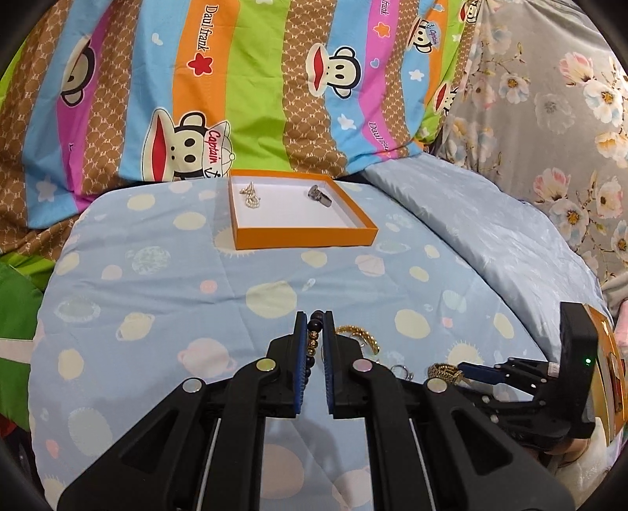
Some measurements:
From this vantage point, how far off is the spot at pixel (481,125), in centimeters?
Roughly 86.0 centimeters
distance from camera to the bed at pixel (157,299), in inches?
Roughly 8.2 inches
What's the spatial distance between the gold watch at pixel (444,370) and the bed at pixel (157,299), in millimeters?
Roughly 308 millimeters
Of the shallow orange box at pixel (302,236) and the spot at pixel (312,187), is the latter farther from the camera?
Yes
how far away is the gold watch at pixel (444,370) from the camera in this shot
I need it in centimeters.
Roughly 20.7 centimeters
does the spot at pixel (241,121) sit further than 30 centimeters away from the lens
Yes
